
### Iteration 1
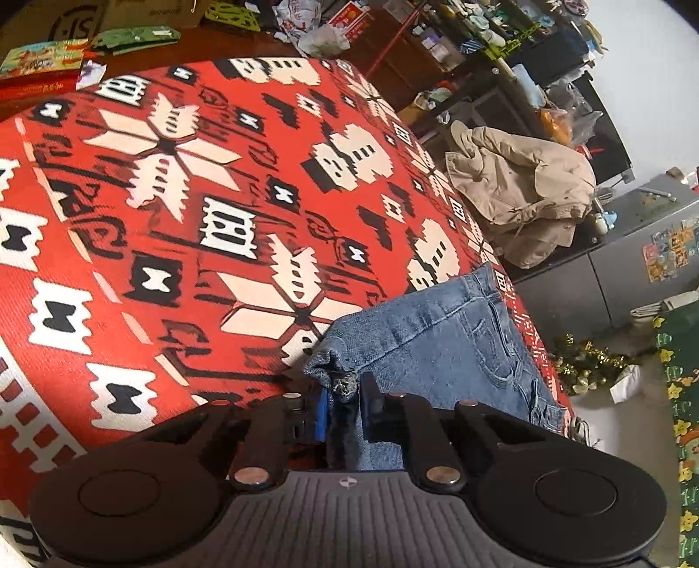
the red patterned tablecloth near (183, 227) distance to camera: 14.6 centimetres
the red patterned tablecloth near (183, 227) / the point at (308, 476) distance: 13.6 centimetres
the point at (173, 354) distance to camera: 12.5 centimetres

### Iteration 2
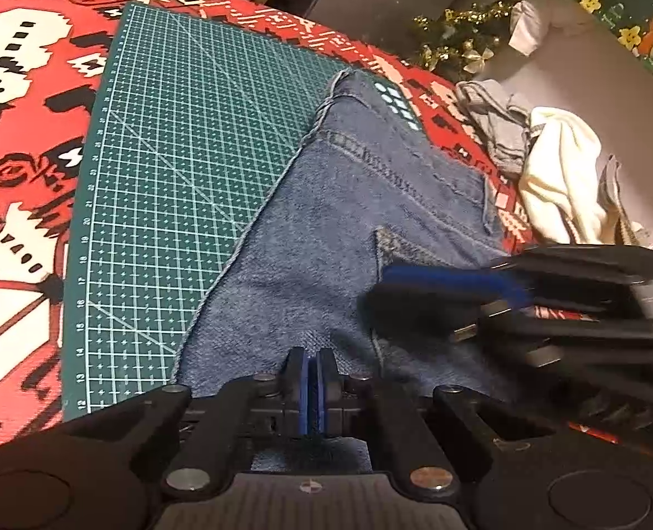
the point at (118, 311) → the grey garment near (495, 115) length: 48.8 centimetres

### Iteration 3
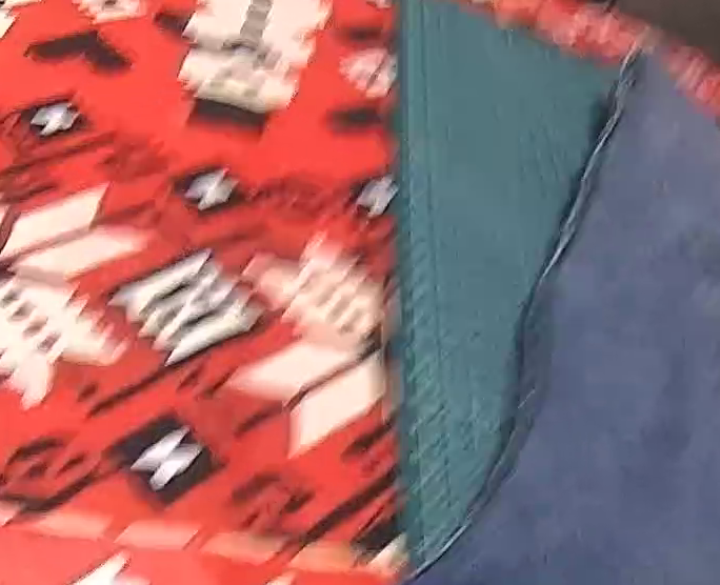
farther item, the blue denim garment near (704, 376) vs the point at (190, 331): the blue denim garment near (704, 376)
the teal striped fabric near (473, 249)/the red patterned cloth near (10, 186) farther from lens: the teal striped fabric
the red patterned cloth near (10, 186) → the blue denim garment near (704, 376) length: 25.8 centimetres
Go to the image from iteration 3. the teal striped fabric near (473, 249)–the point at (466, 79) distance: 12.5 centimetres
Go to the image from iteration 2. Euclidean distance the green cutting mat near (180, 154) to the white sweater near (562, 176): 41.3 centimetres

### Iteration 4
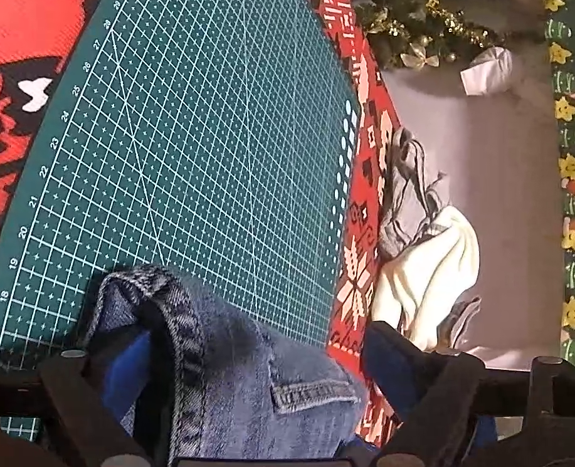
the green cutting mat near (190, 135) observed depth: 19.9 centimetres
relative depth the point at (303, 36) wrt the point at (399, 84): -120.4 centimetres
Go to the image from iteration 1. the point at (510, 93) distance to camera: 112.1 centimetres
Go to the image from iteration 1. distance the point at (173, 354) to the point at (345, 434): 8.9 centimetres
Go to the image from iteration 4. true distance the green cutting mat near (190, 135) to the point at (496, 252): 116.7 centimetres
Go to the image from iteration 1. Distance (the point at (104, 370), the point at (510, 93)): 165.3 centimetres
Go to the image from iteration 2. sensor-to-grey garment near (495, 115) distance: 47.0 centimetres
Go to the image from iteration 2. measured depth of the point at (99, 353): 13.3 centimetres
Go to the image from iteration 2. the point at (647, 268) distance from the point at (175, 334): 19.6 centimetres
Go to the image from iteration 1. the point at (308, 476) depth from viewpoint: 6.1 centimetres
